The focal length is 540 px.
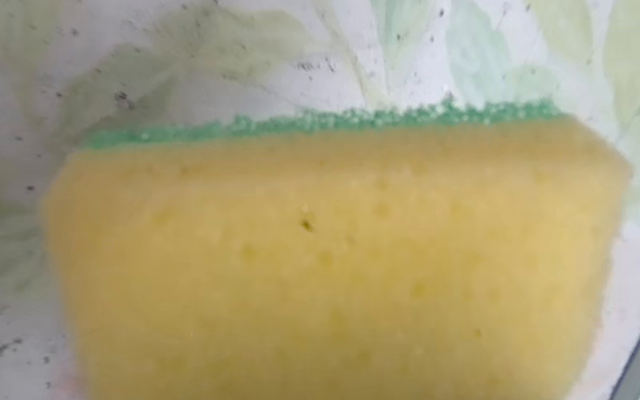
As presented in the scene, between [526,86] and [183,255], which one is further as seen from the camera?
[526,86]

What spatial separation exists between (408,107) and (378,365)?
11.5 cm

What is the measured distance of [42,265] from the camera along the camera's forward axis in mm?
163

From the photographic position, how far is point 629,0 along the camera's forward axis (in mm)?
183

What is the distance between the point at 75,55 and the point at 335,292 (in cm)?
11.9

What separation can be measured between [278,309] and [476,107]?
0.133 metres

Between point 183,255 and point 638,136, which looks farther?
point 638,136

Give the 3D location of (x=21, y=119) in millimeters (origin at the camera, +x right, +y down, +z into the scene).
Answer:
(-83, -22, 152)

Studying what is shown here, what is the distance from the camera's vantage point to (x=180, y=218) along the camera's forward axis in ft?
0.204

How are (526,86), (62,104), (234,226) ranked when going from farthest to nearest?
(526,86)
(62,104)
(234,226)

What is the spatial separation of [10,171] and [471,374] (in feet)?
0.445

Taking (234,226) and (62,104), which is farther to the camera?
(62,104)

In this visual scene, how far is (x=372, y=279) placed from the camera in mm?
67

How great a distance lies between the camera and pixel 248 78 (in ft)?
0.531

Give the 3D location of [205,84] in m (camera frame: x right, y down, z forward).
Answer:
(-0.034, -0.033, 0.160)

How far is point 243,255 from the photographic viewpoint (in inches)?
2.54

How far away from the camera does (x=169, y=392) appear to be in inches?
2.82

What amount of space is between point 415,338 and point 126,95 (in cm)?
11.7

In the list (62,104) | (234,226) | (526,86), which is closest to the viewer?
(234,226)

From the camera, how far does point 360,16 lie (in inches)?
6.46

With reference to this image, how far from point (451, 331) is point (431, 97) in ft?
0.379

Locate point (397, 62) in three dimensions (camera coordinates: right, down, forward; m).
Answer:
(0.025, -0.042, 0.170)

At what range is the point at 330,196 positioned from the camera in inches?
2.48
